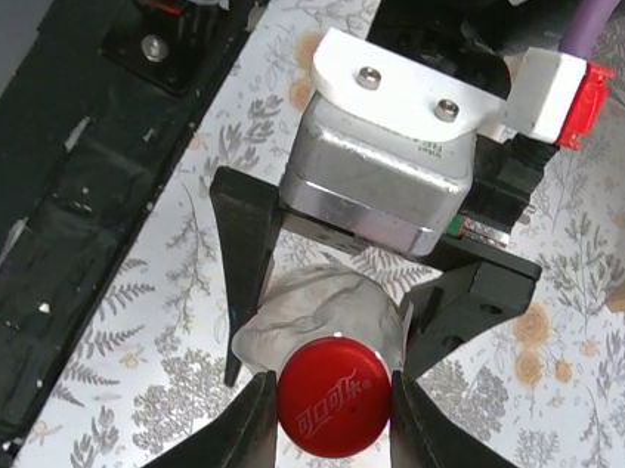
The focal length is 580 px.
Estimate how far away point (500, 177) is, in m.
0.138
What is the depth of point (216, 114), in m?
0.457
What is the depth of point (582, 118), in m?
0.127
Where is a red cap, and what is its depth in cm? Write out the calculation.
Pixel: (334, 391)
Edge pixels: (334, 337), (334, 456)
Size in pixels = 456 - 337 = 119 px
True size ≈ 3.0 cm
Depth = focal length × true size / size in pixels = 580 × 3.0 / 119 = 14.6 cm
